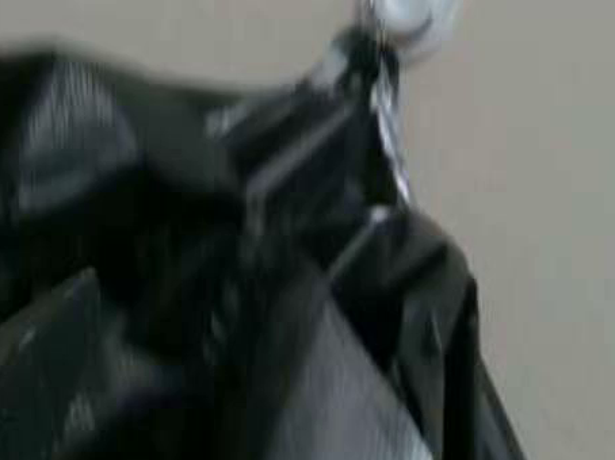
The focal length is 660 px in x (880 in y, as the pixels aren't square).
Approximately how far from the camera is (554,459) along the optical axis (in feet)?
0.790

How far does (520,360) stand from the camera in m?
0.249

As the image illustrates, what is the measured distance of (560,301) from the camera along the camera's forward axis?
247 mm

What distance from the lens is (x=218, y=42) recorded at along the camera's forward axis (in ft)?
1.012

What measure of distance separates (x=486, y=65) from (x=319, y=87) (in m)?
0.070

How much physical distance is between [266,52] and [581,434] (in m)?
0.178

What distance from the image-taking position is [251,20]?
0.304m

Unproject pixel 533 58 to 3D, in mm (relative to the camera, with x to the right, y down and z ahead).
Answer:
(91, -52, 263)

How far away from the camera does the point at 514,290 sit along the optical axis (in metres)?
0.253

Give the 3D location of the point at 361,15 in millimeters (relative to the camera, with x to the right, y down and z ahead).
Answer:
(23, -71, 284)

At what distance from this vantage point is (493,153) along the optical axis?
10.32 inches

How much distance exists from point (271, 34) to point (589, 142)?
0.141 meters

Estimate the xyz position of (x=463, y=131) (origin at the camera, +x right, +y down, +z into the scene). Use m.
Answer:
(0.064, -0.030, 0.267)

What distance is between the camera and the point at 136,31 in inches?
12.77

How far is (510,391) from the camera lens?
0.815ft

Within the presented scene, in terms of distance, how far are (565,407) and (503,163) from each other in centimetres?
7.4
